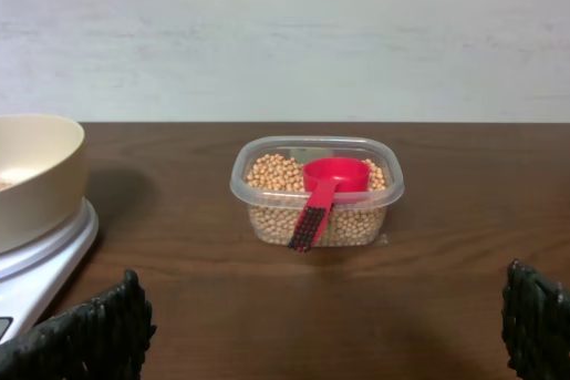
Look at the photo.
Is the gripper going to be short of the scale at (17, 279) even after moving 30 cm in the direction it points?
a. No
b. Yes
a.

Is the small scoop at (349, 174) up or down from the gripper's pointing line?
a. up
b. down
b.

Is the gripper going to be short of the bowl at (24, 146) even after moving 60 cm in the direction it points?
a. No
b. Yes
a.

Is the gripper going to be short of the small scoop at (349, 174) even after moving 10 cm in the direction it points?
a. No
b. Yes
b.

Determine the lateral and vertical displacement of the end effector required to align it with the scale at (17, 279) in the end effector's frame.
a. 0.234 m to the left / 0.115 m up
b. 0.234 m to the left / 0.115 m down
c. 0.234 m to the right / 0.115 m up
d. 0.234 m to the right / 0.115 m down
b.

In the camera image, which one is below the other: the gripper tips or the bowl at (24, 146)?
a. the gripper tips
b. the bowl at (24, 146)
a.

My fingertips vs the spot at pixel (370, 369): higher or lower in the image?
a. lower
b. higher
b.

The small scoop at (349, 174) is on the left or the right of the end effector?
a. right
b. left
a.

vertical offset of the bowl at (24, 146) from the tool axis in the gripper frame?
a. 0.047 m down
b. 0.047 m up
a.

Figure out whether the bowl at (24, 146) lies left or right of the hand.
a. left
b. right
a.

